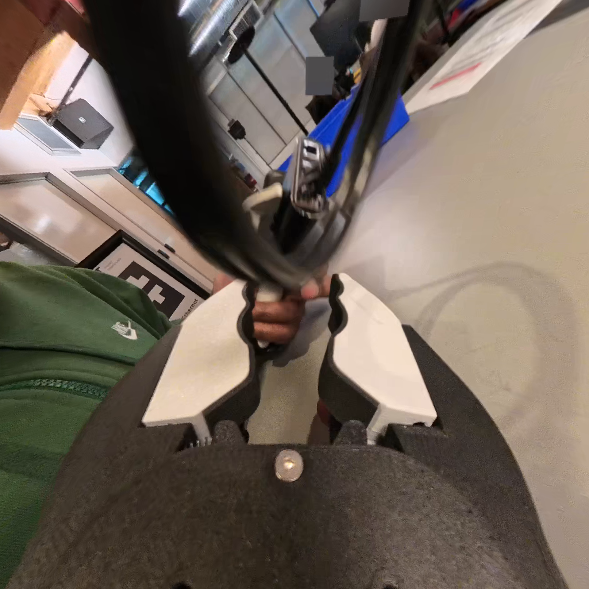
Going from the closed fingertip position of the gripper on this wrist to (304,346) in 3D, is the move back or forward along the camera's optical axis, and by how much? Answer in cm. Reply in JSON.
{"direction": "forward", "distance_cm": 11.5}

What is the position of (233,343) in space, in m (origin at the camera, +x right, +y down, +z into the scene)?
(-0.021, 0.017, 0.084)

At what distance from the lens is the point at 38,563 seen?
41 millimetres

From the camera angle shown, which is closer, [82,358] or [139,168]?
[82,358]

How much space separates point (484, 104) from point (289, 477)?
447mm

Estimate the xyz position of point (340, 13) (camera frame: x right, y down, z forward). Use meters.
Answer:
(0.724, -4.402, 3.878)

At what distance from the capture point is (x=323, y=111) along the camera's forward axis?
371.3 centimetres

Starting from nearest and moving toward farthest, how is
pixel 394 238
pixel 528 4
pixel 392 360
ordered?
pixel 392 360 < pixel 394 238 < pixel 528 4

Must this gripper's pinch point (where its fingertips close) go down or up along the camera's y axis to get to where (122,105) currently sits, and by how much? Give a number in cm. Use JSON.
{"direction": "up", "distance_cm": 1.9}

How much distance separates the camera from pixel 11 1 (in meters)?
1.93

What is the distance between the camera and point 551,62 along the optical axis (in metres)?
0.27

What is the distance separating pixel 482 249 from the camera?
180 millimetres

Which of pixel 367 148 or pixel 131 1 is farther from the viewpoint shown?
pixel 367 148

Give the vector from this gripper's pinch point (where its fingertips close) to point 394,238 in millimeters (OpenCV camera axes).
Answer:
(109, -52, 123)

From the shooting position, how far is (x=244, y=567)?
38 millimetres

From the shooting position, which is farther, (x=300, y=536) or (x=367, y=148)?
(x=367, y=148)

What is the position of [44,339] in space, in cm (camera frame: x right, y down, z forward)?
(-21.3, 3.8, 21.1)

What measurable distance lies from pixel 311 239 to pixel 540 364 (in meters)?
0.12

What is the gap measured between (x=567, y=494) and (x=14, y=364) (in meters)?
0.33

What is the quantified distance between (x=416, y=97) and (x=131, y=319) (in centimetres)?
69.0

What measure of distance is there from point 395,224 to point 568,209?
141mm

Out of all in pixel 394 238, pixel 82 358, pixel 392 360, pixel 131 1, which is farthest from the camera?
pixel 394 238

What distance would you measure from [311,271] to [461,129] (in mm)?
345

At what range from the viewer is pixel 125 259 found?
0.61 m

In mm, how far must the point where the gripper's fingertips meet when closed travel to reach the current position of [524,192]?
191

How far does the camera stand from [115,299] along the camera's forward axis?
301 mm

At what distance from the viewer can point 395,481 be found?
0.156 ft
